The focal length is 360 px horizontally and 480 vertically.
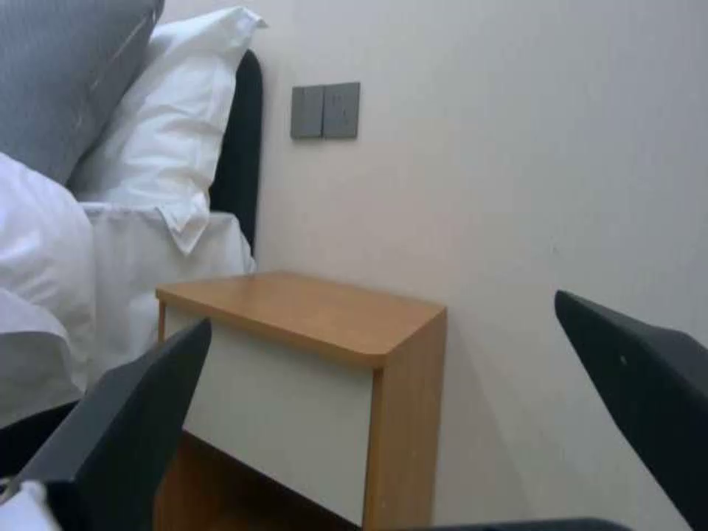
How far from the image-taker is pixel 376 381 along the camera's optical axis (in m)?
0.417

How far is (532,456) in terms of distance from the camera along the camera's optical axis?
25.69 inches

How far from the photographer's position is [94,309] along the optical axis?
0.481 m

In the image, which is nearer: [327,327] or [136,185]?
[327,327]

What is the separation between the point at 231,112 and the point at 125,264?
1.245 feet

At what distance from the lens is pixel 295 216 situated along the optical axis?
877 mm

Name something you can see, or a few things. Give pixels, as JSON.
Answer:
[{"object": "table", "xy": [310, 309]}]

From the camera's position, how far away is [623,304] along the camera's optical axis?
57.9 centimetres

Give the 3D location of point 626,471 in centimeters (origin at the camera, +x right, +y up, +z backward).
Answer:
(45.0, -25.4, -58.5)

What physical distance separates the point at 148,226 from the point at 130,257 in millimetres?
56

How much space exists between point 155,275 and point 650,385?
73.7cm

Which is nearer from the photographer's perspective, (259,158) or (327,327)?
(327,327)

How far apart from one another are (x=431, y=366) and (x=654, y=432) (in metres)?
0.558

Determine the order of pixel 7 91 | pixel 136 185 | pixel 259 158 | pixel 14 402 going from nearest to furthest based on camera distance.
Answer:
1. pixel 14 402
2. pixel 7 91
3. pixel 136 185
4. pixel 259 158

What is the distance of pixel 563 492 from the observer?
2.070 ft

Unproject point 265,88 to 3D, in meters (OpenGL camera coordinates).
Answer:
(-0.227, 0.340, -0.902)

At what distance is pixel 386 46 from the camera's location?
0.752 metres

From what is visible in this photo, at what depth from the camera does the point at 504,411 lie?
0.672m
